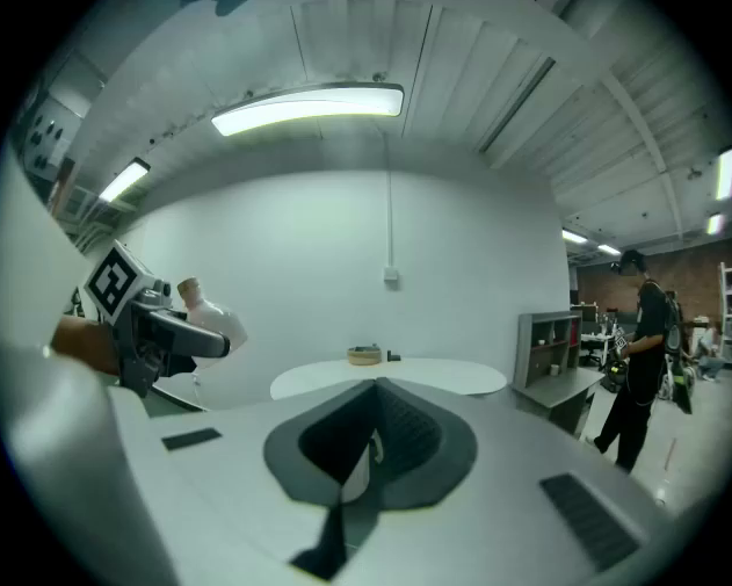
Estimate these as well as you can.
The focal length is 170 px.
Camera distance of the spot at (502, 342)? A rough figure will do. roughly 120 centimeters
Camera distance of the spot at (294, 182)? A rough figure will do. roughly 124 centimeters
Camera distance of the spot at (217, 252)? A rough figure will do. roughly 123 centimeters
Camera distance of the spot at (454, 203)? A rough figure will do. roughly 123 centimeters
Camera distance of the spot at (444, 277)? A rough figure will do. roughly 122 centimeters
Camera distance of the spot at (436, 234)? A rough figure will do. roughly 122 centimeters
